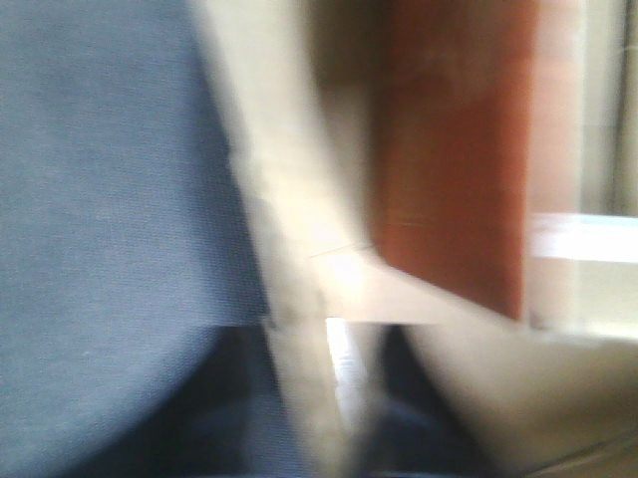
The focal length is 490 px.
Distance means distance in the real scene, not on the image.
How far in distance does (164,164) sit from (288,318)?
93 mm

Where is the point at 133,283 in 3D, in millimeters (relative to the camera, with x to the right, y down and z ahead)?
(-85, 33, 243)

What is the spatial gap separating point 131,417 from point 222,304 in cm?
6.9

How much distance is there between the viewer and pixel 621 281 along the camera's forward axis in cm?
13.4

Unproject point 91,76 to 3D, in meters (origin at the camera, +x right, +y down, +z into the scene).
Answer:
(-0.103, -0.067, 0.236)

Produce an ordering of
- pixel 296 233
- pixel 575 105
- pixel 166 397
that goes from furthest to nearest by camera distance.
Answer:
pixel 296 233, pixel 575 105, pixel 166 397

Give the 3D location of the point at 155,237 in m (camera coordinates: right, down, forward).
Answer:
(-0.074, 0.010, 0.241)

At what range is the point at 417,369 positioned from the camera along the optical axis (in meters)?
0.090

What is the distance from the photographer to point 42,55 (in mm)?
232

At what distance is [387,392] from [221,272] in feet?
0.511

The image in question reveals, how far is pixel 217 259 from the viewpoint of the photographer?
23.3cm

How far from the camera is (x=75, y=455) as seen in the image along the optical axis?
0.222 meters

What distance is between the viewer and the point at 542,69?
106mm

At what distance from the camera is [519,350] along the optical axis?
0.252m

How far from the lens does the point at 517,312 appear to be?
116 millimetres

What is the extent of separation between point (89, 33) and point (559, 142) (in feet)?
0.692

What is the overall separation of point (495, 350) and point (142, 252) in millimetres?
182

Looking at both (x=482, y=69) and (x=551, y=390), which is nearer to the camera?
(x=482, y=69)

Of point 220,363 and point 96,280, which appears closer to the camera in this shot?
point 220,363

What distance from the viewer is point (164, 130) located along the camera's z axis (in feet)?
0.763

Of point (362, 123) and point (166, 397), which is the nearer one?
point (166, 397)

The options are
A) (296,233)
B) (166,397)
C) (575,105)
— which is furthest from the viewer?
(296,233)

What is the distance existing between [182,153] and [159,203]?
0.027 meters
